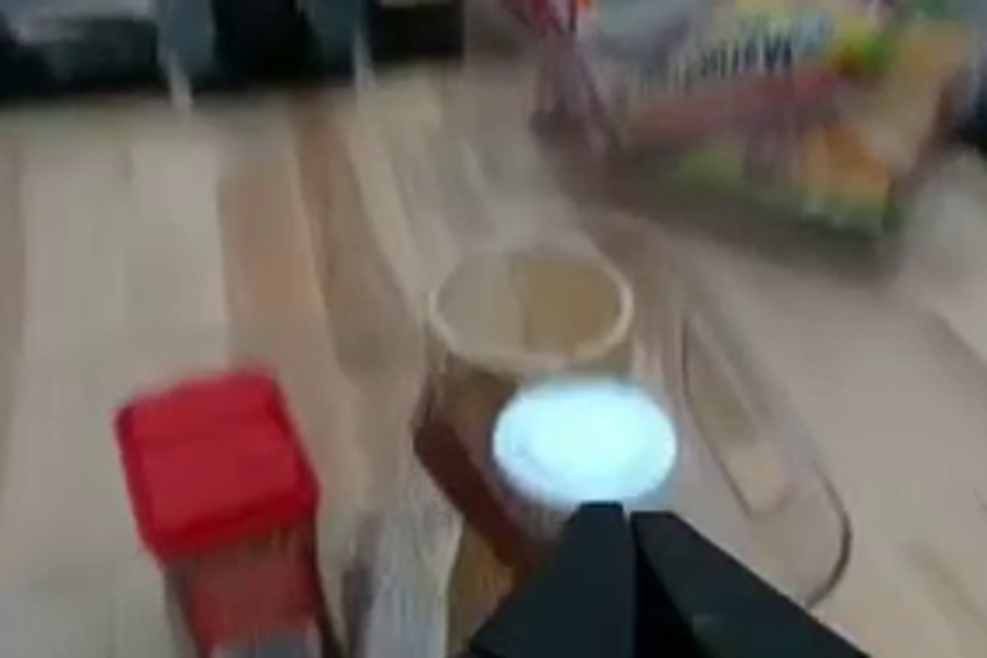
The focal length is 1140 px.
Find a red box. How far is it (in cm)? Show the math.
Position in the image: (218, 467)
Edge pixels: (166, 563), (314, 520)
Span in pixels = √((314 − 166)² + (563 − 520)²) = 154 px
True span ≈ 3.9 cm
Distance = focal length × true span / span in pixels = 1140 × 3.9 / 154 = 28.9 cm
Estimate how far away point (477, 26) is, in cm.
60.6
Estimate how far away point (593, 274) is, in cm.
32.9
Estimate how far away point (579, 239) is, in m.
0.56
